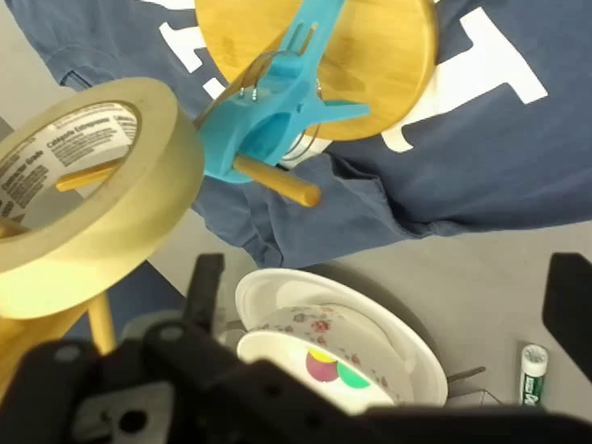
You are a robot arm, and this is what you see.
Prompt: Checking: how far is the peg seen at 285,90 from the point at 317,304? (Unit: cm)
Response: I get 34 cm.

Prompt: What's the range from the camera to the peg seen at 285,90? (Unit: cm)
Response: That's 27 cm.

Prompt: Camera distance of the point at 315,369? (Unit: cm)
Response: The point at 315,369 sits about 60 cm away.

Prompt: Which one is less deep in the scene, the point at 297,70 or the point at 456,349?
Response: It's the point at 297,70.

